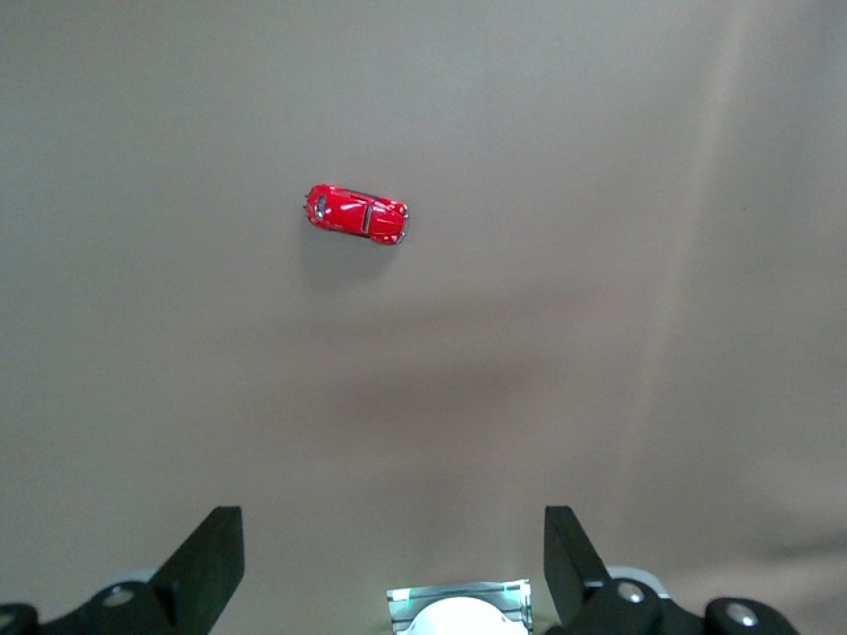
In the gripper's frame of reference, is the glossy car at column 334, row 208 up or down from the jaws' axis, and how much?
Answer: Up: 14.9 cm
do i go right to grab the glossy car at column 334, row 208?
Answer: No
